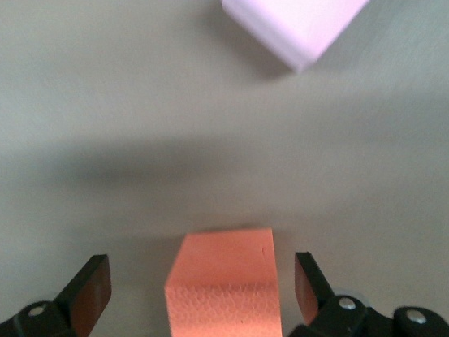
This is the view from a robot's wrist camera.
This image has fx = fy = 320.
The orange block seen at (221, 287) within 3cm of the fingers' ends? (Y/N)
Y
